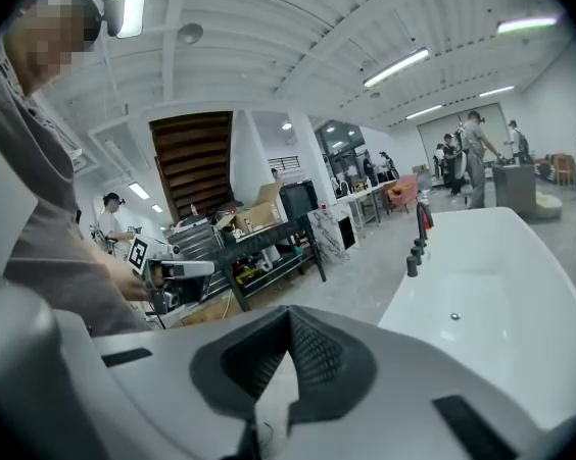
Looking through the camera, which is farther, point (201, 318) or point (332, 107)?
point (332, 107)

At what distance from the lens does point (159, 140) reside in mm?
1743

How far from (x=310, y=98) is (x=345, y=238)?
108.88 inches

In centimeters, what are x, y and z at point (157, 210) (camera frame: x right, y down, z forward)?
(-462.5, -69.0, 451.2)

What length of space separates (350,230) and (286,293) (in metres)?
1.25

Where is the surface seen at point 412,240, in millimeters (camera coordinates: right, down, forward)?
(1834, 151, 1924)

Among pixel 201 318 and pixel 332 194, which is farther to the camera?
pixel 332 194

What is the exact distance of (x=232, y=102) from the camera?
1747 mm

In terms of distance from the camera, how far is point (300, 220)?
1597 millimetres

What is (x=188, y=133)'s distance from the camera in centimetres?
197.7

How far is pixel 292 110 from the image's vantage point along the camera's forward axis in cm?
234.1

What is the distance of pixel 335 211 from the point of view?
1.97 m

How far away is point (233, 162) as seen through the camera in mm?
2897

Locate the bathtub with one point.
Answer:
(489, 274)

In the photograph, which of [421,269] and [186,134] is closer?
[421,269]

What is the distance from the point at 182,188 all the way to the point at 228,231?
5.930 feet

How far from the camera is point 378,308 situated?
1097 mm

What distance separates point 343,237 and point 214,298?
71.23 inches
